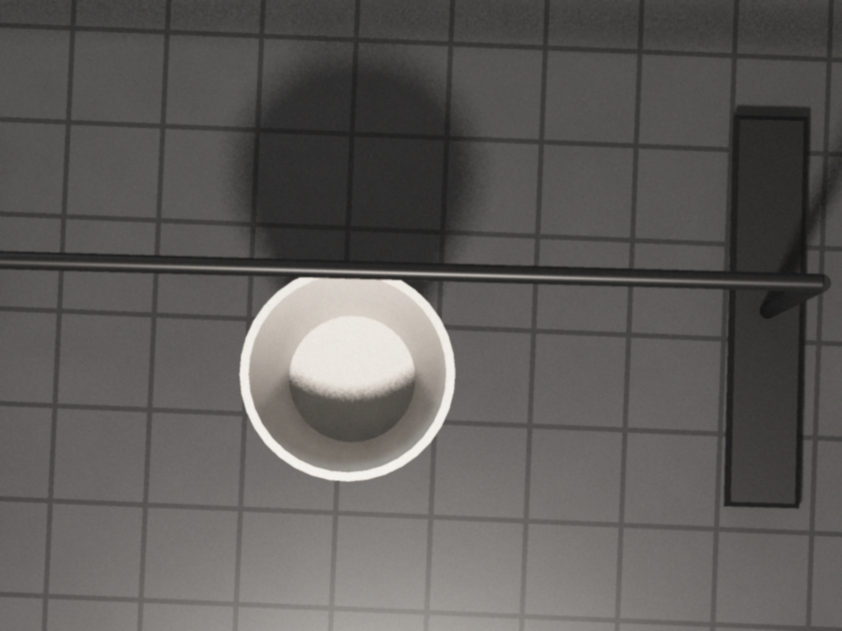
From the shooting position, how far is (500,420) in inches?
55.27

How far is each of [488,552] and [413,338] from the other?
16.0 centimetres

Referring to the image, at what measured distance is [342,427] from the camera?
1.293m

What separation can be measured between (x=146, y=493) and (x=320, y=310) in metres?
0.168

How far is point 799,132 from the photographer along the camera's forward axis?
4.584 ft

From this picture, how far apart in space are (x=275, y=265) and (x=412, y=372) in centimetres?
11.6

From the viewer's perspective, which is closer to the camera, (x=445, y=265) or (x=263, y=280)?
(x=445, y=265)

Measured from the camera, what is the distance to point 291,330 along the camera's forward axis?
49.98 inches

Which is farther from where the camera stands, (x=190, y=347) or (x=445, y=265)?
(x=190, y=347)

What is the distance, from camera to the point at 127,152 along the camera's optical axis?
141.0 centimetres

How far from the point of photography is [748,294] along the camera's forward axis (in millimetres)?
1394

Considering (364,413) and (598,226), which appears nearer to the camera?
(364,413)

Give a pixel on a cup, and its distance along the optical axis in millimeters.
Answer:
(347,376), 1293 millimeters

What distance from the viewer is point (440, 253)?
4.617ft

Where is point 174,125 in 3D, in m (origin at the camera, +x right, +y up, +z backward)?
(-0.102, 0.078, -1.410)

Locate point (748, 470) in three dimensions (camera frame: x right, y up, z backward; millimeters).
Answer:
(133, -63, -1391)

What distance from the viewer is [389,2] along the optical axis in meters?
1.412

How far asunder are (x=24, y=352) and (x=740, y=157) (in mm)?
304
